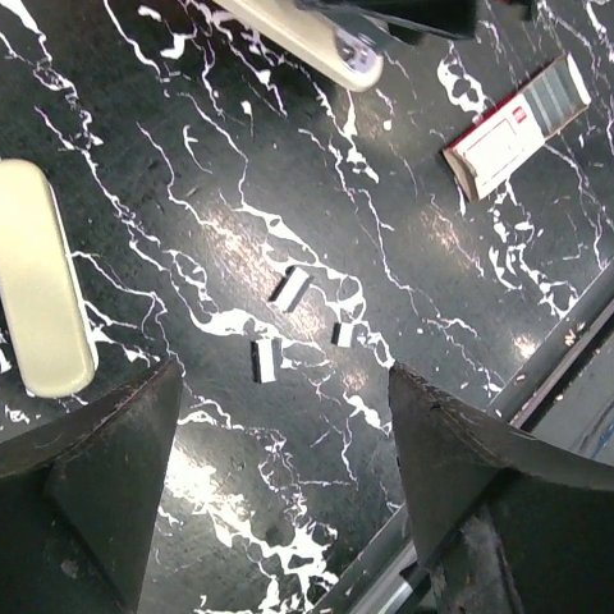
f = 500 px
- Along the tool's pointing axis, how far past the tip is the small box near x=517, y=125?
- 22.7 centimeters.
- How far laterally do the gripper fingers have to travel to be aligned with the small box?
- Right 15.3 centimeters.
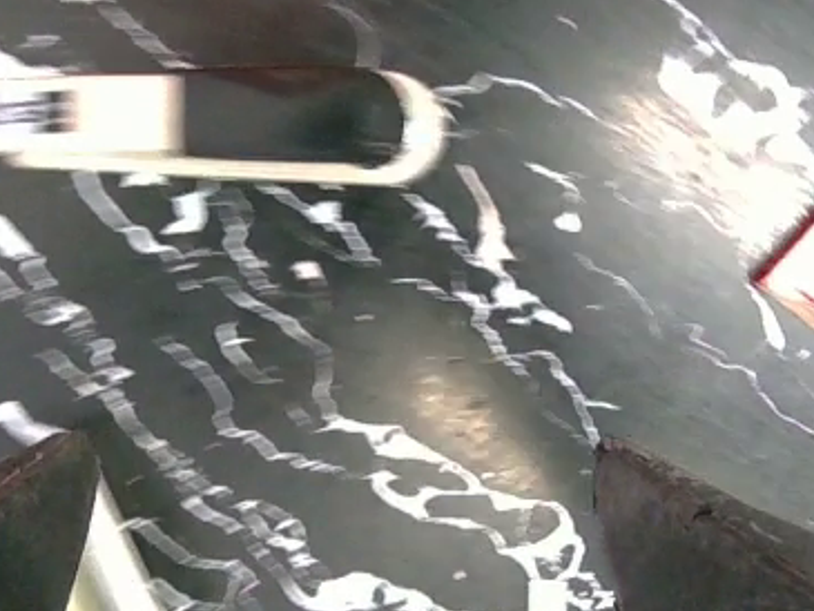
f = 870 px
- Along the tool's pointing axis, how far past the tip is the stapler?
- 11.9 centimeters.
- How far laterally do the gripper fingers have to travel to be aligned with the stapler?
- Left 1.7 centimeters.
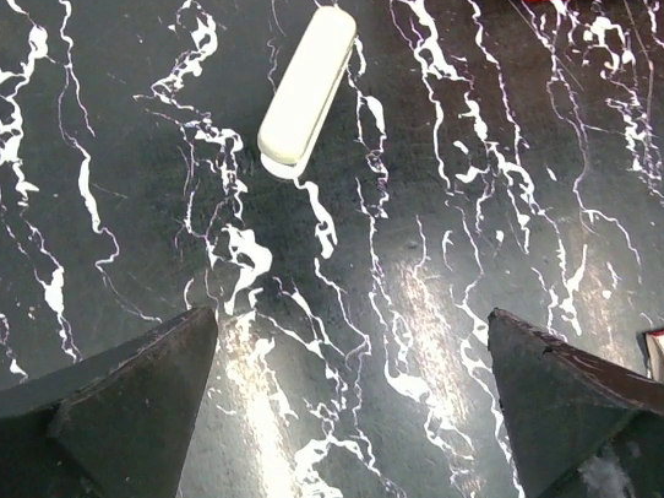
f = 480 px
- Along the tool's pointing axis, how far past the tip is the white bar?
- 17.1 centimeters.
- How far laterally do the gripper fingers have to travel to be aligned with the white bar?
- Left 2.6 centimeters.
